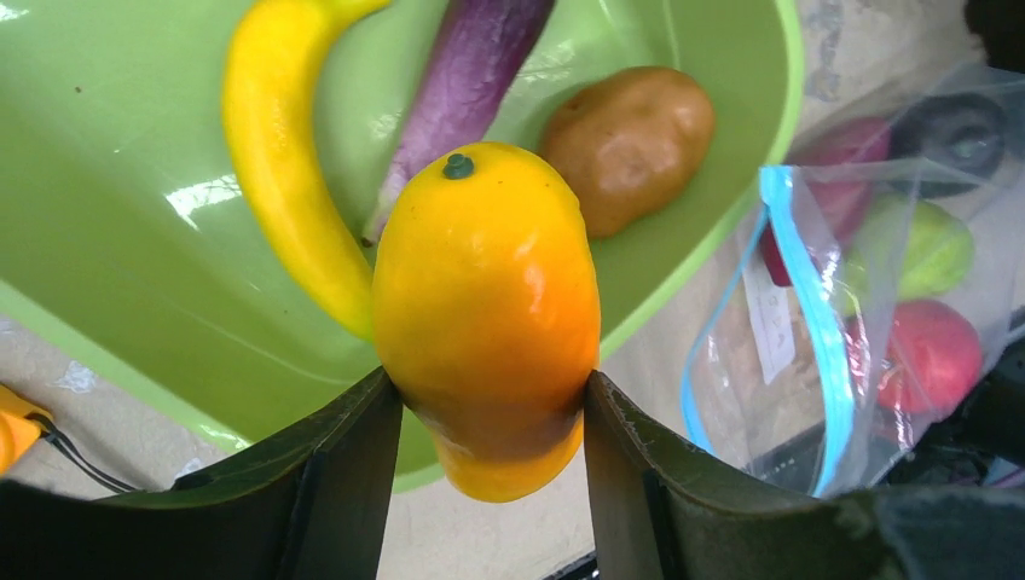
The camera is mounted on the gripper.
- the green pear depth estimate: 30.2 cm
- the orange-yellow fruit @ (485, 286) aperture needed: 5.6 cm
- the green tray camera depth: 19.6 cm
